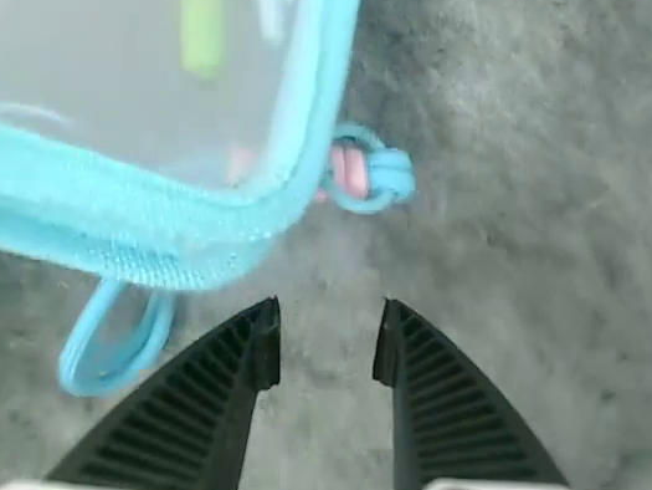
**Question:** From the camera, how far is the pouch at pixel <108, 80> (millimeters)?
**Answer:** About 171 millimeters.

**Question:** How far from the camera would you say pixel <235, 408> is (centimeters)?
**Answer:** About 10.1 centimeters.

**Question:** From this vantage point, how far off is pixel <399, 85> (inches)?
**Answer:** About 7.2 inches from the camera.

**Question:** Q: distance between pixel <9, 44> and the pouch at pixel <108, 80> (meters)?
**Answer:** About 0.032 meters.

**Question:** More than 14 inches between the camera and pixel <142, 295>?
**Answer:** No.

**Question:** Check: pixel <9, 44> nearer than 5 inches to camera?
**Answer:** No.

